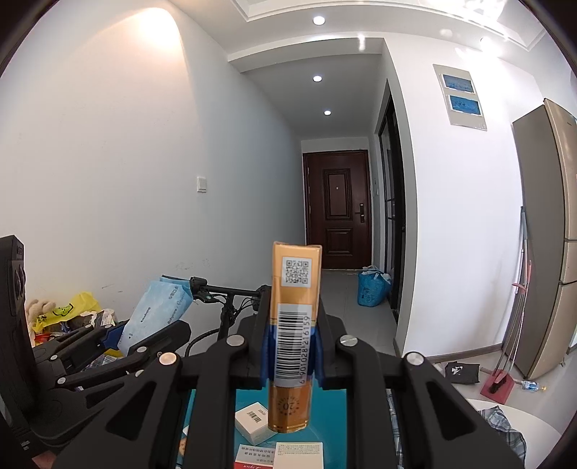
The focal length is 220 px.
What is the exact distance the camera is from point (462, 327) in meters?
1.13

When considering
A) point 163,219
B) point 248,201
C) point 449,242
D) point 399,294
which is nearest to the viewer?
point 163,219

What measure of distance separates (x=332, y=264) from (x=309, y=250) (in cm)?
408.0

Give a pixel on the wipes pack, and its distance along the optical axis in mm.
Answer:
(158, 310), 150 mm

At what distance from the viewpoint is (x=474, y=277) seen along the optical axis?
107.2cm

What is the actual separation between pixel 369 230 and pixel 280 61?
311.0cm

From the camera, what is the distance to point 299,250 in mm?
91

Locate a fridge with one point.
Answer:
(540,234)

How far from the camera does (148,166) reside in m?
0.84

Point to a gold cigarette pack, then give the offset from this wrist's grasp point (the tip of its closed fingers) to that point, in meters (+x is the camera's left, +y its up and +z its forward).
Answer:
(294, 340), offset (-0.002, -0.002, -0.048)

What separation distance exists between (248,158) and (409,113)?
4.466 ft

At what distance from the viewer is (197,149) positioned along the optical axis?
46.46 inches

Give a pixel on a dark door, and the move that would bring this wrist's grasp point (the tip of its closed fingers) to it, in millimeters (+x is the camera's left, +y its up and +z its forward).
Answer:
(338, 210), offset (-912, 597, 3780)

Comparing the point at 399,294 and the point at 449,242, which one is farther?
the point at 399,294

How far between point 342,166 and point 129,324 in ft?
13.31

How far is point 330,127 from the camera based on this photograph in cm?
325.9

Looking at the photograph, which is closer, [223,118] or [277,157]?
[223,118]

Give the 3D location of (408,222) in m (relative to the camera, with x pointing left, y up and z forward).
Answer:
(-0.827, 0.131, 1.356)

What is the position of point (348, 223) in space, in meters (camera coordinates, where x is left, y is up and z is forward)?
(-1.090, 0.319, 3.881)

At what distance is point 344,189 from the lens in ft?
12.55

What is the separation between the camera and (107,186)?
0.64 meters
